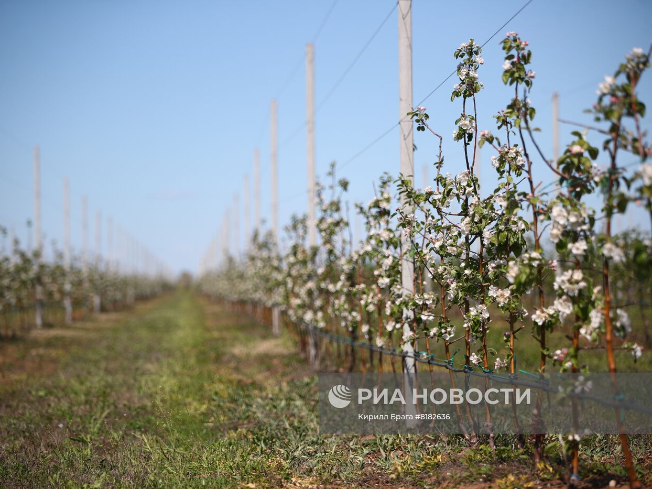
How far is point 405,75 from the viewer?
5.67 metres

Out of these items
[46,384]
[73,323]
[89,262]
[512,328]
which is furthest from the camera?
[89,262]

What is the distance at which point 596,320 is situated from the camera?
9.82ft

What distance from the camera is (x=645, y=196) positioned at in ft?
9.02

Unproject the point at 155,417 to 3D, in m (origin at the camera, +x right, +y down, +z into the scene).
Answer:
(-2.09, 2.13, 6.42)

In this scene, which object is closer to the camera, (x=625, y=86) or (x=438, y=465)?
(x=625, y=86)

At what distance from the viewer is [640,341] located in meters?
11.1

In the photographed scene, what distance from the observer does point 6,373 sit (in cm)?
1012

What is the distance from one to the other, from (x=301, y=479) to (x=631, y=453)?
103 inches

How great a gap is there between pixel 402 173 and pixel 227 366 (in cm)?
632

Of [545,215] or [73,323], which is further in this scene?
[73,323]

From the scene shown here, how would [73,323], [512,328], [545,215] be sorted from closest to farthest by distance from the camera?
[545,215] < [512,328] < [73,323]

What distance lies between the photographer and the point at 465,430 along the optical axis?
466 centimetres

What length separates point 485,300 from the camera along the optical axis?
4202 millimetres

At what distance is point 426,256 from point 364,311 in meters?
2.67

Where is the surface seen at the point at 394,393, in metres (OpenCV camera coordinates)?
(0.78, 1.70, 6.00)

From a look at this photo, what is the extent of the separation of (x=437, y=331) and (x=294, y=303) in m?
5.51

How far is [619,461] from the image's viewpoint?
389cm

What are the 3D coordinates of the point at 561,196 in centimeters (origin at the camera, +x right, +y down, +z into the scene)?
(141, -29, 316)

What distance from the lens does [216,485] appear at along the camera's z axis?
420cm

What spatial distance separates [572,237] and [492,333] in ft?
29.5

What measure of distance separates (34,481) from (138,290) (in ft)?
162

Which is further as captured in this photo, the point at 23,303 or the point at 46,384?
the point at 23,303
